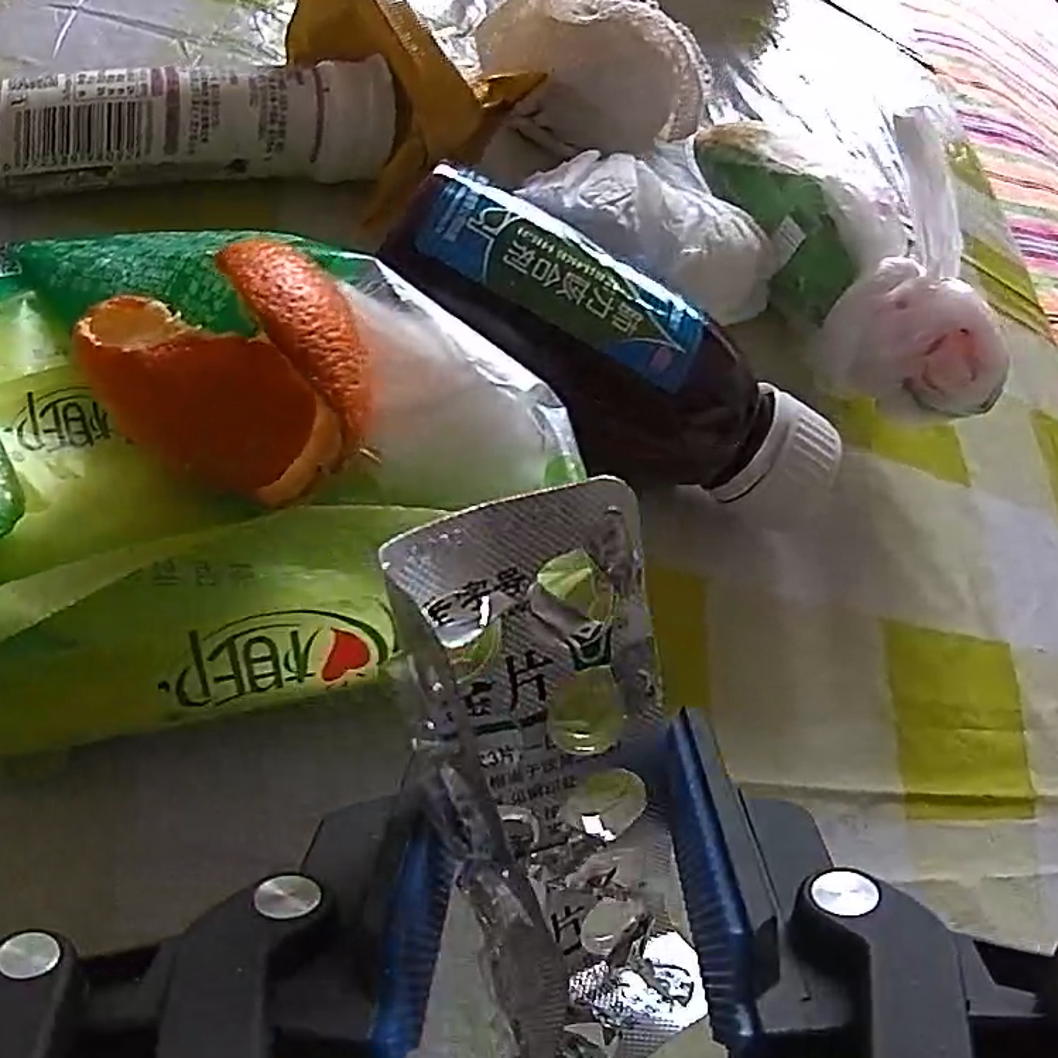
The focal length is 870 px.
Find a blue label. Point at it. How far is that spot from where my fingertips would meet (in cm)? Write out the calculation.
Where the fingertips would meet: at (564, 739), depth ~ 13.1 cm
Blue label: at (506, 245), depth ~ 16.3 cm
Forward = object depth - fingertip depth = 16.3 - 13.1 = 3.2 cm
Right of the fingertips ~ -1.1 cm
Down from the fingertips ~ -8.7 cm
Total distance = sqrt(forward**2 + right**2 + down**2) = sqrt(3.2**2 + (-1.1)**2 + (-8.7)**2) = 9.3 cm
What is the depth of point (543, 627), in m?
0.10
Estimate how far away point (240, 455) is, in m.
0.11
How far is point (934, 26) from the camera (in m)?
0.61
